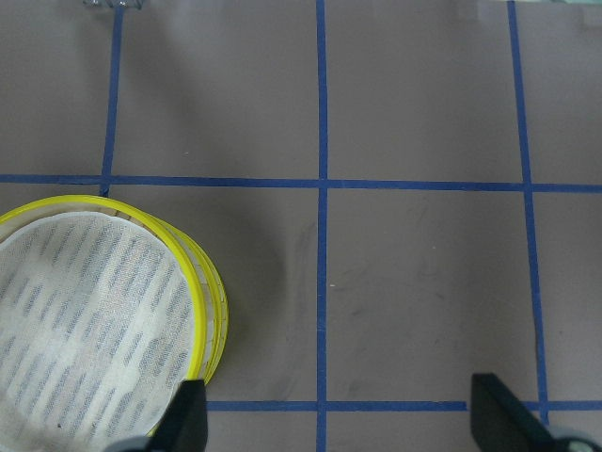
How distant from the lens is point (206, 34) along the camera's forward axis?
514 mm

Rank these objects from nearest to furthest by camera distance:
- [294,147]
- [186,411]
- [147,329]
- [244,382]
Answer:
[186,411] → [147,329] → [244,382] → [294,147]

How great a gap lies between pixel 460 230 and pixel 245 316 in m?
0.26

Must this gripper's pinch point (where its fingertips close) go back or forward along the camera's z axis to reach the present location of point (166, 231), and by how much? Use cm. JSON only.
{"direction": "forward", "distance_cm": 19.4}

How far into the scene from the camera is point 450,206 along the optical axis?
0.49 meters

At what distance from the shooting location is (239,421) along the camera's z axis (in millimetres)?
446

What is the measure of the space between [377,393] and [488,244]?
0.20 meters

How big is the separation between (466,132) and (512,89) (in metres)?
0.08

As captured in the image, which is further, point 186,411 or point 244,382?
point 244,382

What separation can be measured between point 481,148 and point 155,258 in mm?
376

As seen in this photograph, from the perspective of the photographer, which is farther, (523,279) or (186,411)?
(523,279)

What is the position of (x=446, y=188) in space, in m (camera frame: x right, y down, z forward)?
(0.159, -0.039, 0.495)

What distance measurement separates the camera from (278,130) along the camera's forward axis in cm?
49.9

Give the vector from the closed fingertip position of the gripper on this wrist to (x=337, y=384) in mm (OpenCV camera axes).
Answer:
(21, 109, 296)

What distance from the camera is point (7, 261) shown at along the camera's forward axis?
37.4cm

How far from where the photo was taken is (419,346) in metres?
0.47

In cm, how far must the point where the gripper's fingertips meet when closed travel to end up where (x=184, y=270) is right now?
22.1

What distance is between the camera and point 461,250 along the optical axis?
483mm

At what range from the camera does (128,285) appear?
15.16 inches

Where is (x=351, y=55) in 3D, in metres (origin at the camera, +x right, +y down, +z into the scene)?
(0.053, -0.200, 0.517)

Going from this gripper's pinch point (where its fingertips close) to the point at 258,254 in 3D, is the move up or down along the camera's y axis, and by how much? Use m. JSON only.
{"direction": "up", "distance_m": 0.026}

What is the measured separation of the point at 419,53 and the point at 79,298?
1.486 feet

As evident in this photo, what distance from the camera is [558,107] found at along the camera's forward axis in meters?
0.52

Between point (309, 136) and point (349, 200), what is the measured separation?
3.42 inches

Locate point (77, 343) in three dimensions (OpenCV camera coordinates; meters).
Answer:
(-0.202, 0.106, 0.382)

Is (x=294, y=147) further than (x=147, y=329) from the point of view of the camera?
Yes

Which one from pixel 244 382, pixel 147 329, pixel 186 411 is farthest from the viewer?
pixel 244 382
